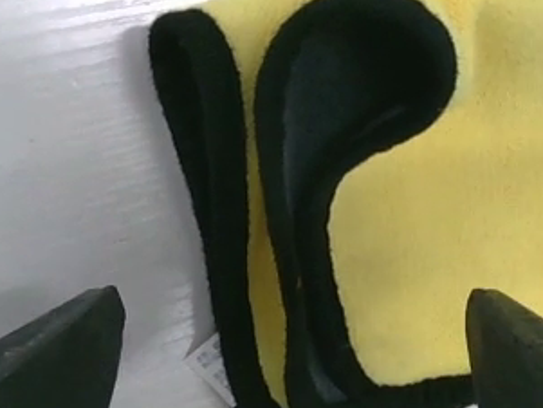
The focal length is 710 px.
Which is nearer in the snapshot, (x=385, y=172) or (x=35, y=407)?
(x=35, y=407)

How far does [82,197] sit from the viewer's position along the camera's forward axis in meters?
0.176

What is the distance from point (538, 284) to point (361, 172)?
3.01 inches

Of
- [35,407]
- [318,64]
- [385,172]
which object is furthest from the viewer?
[385,172]

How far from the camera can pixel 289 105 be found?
16.5 centimetres

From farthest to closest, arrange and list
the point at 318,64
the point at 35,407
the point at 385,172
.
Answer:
the point at 385,172, the point at 318,64, the point at 35,407

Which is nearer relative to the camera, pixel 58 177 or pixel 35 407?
pixel 35 407

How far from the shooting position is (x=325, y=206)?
0.176m

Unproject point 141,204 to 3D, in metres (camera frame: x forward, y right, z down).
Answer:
(0.182, -0.033, 0.000)

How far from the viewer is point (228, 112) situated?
6.73 inches

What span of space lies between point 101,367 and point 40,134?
0.200 ft

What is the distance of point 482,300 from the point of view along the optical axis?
13.5 cm

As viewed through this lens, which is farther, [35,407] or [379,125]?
[379,125]

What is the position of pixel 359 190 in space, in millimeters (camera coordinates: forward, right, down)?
(188, 24, -4)

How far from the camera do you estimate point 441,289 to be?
0.671 feet

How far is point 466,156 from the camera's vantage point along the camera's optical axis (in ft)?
0.658

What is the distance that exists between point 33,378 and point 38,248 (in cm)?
7.1

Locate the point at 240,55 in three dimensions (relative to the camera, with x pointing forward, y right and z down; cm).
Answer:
(16.9, -0.7, -3.5)

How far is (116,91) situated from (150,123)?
1.2 cm

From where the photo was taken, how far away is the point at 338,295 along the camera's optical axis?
0.617ft

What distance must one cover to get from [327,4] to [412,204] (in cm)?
6.3

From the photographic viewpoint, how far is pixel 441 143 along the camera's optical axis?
0.196m

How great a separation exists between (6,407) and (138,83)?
0.326 ft
